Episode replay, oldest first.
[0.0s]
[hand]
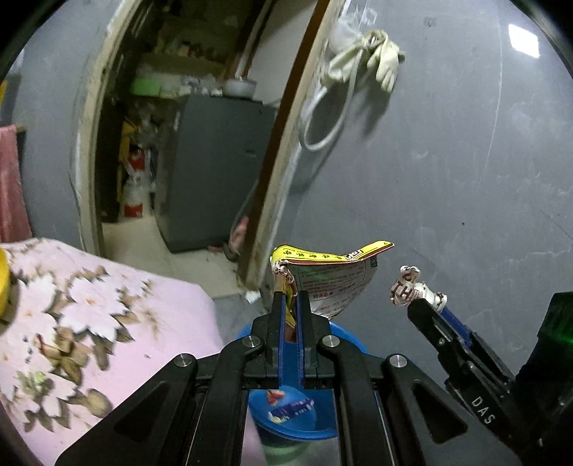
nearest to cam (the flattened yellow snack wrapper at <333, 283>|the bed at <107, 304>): The flattened yellow snack wrapper
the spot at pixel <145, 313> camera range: 25 centimetres
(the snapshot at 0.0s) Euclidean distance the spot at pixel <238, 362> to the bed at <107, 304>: 28 centimetres
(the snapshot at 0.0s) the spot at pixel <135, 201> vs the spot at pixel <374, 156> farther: The spot at pixel <135, 201>
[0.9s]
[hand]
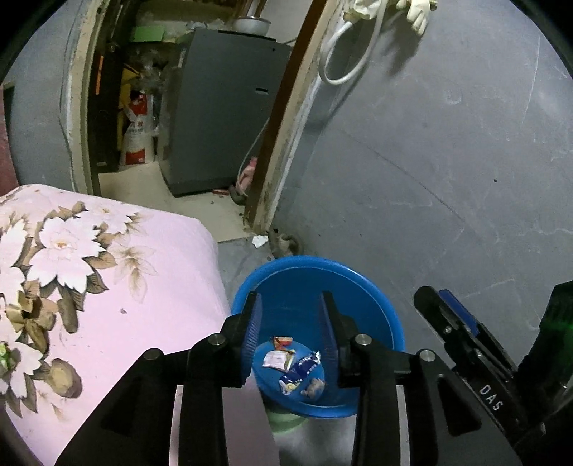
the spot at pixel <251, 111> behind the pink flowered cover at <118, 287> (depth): 77 centimetres
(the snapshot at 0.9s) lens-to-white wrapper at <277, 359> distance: 46 centimetres
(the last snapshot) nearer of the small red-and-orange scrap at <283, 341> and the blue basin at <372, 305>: The blue basin
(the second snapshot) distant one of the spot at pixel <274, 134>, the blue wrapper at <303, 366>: The spot at pixel <274, 134>
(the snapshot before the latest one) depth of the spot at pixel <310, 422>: 41 centimetres
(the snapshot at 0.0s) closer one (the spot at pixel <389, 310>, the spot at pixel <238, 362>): The spot at pixel <238, 362>
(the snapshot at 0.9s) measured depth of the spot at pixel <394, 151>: 55 centimetres
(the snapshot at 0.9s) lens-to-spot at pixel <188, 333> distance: 17 centimetres
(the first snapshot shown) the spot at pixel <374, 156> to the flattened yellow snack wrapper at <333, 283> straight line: 65 centimetres
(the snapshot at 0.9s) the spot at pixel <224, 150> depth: 100 centimetres
